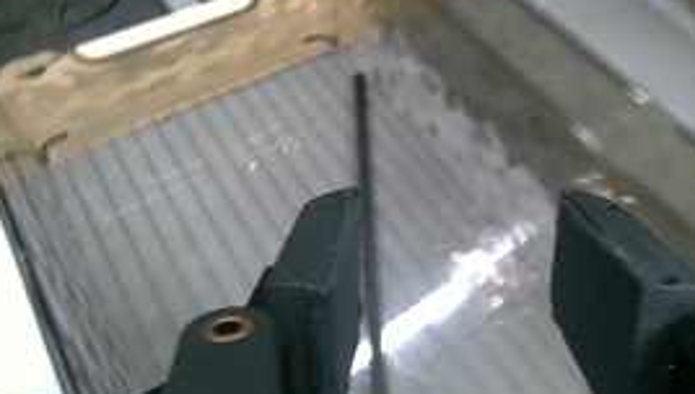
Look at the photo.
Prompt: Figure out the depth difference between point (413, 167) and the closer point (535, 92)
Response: By about 0.075 metres.

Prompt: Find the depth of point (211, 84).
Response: Approximately 0.281 metres.

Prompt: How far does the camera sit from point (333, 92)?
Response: The camera is 0.281 metres from point (333, 92).

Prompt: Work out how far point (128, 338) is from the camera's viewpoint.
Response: Roughly 0.216 metres.

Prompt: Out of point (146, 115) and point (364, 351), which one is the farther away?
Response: Point (146, 115) is further.

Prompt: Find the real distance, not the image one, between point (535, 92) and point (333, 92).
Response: 0.124 metres

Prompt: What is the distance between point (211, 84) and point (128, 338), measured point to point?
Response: Looks like 0.125 metres.

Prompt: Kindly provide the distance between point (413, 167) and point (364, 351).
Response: Roughly 0.087 metres in a straight line.

